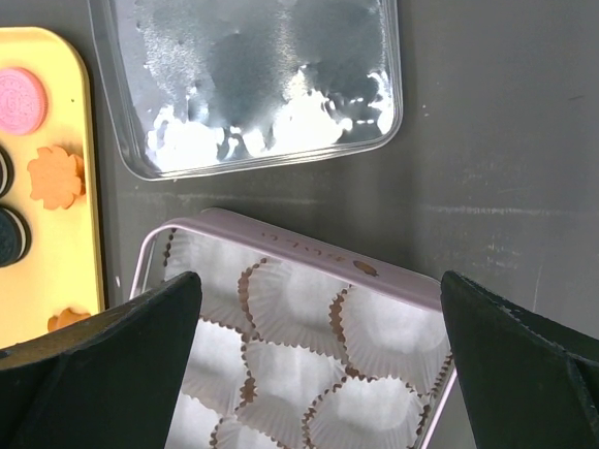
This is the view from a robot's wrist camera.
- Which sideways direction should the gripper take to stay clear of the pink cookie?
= right
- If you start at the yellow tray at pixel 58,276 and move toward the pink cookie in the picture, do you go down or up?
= up
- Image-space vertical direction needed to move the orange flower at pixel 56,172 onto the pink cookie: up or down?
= up
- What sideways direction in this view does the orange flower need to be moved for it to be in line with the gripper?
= right
